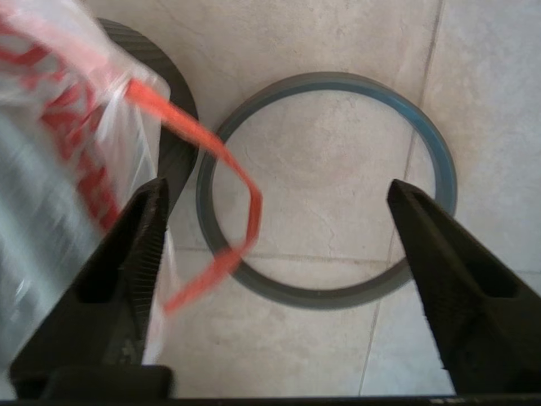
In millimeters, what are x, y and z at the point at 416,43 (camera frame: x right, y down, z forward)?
(121, -133, 305)

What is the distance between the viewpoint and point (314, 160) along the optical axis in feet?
1.174

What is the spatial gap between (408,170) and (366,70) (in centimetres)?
10.5

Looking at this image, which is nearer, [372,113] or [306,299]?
[372,113]

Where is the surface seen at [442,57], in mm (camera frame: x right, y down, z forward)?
(144, -122, 309)

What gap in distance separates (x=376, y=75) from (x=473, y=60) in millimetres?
79

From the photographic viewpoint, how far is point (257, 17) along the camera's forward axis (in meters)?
0.302

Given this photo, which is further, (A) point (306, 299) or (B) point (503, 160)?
(A) point (306, 299)

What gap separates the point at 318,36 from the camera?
307 millimetres

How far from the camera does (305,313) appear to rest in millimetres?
446

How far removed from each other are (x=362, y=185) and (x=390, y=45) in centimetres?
13.0

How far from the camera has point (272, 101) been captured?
1.088ft

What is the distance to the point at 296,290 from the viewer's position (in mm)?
429

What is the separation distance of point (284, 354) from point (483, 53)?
400 millimetres

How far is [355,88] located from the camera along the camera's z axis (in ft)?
1.054

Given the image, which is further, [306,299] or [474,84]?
[306,299]

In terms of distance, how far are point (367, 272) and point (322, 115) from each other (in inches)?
7.37

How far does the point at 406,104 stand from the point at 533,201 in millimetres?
168

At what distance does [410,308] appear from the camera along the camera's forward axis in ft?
1.422

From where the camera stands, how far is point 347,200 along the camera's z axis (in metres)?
0.375

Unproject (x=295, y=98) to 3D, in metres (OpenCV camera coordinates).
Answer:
(0.022, -0.095, 0.332)
